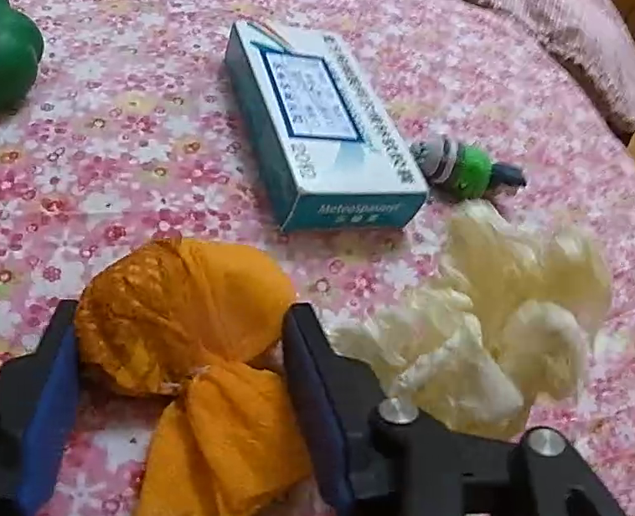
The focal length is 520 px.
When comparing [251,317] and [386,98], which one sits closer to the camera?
[251,317]

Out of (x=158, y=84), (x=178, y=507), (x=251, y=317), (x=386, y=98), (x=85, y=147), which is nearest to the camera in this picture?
(x=178, y=507)

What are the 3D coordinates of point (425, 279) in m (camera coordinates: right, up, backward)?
(0.036, -0.008, -0.170)

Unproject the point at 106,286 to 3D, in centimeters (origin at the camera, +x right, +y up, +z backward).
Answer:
(-4.5, -0.7, -10.6)

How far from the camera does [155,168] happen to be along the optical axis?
154 mm

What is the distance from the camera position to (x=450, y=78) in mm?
261

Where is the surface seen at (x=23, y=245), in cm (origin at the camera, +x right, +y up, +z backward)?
(-7.8, 0.2, -12.2)

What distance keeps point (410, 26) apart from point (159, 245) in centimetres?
23.4

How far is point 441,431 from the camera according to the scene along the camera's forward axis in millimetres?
81

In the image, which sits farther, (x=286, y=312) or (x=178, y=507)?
(x=286, y=312)

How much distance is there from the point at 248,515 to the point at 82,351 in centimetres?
5.1

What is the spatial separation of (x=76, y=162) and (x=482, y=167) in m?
0.148

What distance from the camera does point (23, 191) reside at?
0.131 m

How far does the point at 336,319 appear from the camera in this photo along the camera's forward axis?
5.82 inches

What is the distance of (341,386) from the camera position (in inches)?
3.64

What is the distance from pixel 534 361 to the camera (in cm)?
10.4

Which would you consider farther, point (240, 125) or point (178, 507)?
point (240, 125)

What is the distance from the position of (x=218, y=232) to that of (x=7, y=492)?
0.100 m

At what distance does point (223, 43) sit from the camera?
0.205m

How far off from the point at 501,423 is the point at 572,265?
0.123ft

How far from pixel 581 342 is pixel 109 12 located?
0.705 ft

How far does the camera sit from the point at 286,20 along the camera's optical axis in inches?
9.30

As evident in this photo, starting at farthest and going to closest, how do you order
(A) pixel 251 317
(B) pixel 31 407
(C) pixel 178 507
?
1. (A) pixel 251 317
2. (C) pixel 178 507
3. (B) pixel 31 407
